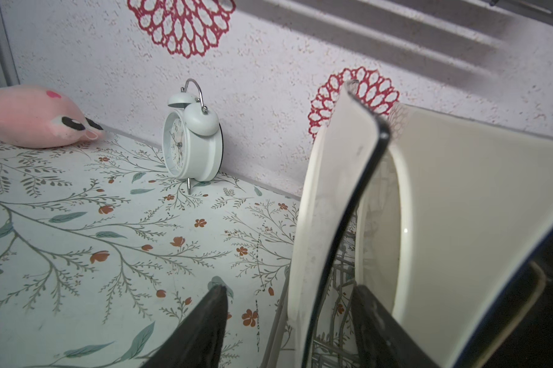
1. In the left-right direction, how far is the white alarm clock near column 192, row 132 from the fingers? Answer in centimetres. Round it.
14 cm left.
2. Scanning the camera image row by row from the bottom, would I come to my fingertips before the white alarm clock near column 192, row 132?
Yes.
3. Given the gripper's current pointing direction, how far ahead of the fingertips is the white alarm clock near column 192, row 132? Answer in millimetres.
233 mm.
